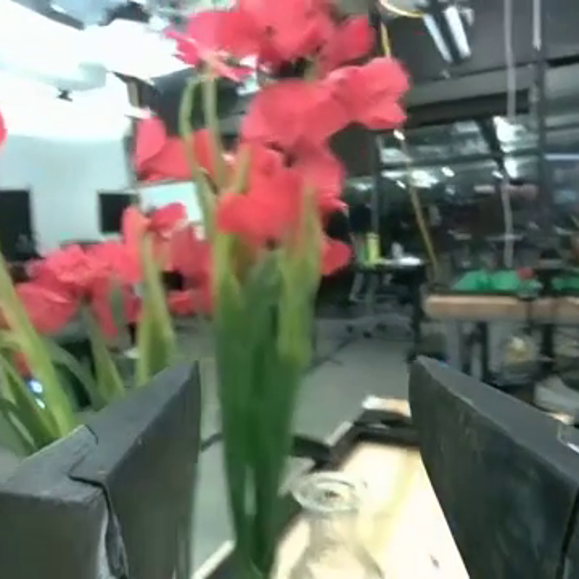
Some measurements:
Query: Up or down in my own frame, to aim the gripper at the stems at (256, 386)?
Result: down
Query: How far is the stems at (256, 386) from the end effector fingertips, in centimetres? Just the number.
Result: 6.0
